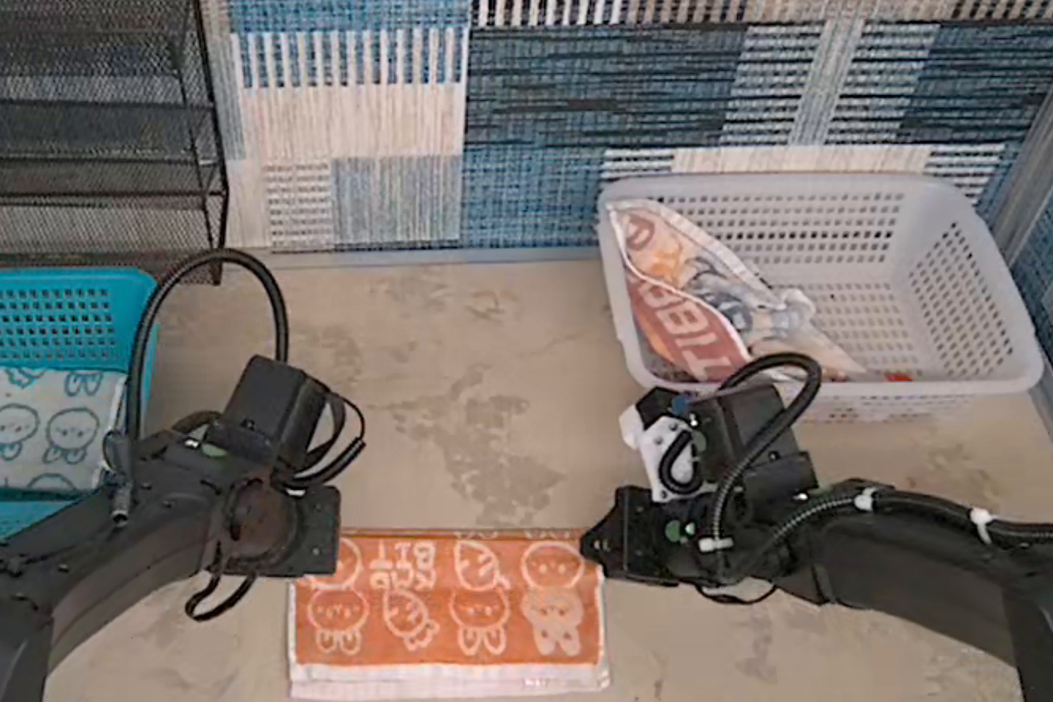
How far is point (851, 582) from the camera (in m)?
0.68
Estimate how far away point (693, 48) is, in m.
1.09
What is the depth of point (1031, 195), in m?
1.20
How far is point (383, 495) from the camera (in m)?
1.05
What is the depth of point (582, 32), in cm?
107.8
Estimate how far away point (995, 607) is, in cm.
56.5
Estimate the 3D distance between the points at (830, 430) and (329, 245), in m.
0.53
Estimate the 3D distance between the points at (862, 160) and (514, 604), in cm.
58.6
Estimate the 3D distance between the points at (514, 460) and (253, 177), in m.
0.39
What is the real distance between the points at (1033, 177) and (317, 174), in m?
0.70
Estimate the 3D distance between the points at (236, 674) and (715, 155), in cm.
67.9
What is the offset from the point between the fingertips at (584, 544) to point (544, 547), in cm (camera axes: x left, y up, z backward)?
3.2, -0.3, -0.1
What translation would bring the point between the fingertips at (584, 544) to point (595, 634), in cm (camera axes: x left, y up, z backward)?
-0.7, -7.1, 0.9
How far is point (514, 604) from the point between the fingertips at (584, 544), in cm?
7.5
